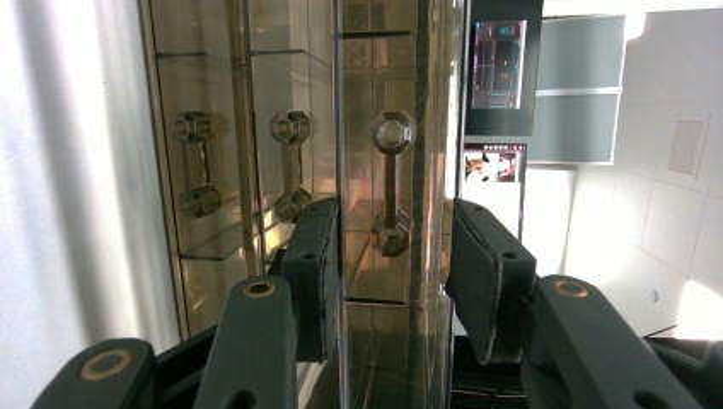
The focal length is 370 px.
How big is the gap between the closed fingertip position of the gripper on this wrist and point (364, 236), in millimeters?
19

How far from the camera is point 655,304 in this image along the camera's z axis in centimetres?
266.9

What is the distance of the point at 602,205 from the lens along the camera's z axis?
2921 mm

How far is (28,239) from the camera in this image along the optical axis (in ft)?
0.292

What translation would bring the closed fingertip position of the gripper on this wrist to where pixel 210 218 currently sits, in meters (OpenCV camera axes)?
(-0.063, -0.001, 0.020)

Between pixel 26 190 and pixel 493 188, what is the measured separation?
168.5 cm

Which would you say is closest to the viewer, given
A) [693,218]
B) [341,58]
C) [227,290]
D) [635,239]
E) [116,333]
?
[341,58]

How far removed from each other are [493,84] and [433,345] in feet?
5.549

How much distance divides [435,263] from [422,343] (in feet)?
0.072

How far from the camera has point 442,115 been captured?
0.286 feet

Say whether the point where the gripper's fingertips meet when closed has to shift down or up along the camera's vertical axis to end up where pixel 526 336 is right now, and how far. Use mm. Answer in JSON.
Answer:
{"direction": "down", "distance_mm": 19}

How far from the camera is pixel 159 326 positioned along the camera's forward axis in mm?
135

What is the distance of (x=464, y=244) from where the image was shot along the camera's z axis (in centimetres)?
8.8

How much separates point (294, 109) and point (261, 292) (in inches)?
2.28

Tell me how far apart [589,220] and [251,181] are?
3.388 meters

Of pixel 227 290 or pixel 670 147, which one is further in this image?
pixel 670 147

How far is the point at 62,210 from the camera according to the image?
0.097m

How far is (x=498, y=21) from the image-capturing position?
155.7 centimetres

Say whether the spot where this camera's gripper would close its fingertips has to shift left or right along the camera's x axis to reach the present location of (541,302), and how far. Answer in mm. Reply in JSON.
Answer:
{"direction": "right", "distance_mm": 24}

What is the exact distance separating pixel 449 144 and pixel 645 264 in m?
3.389

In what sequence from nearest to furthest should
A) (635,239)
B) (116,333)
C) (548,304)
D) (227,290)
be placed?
(548,304)
(116,333)
(227,290)
(635,239)

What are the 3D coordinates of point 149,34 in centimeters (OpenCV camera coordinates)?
(-7.0, -5.6, 12.1)

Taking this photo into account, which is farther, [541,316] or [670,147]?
[670,147]

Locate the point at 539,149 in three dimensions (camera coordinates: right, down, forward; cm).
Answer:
(85.0, -26.2, 175.6)

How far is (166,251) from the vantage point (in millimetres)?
137

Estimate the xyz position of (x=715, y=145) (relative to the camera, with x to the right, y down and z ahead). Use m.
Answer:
(2.239, -0.369, 2.328)
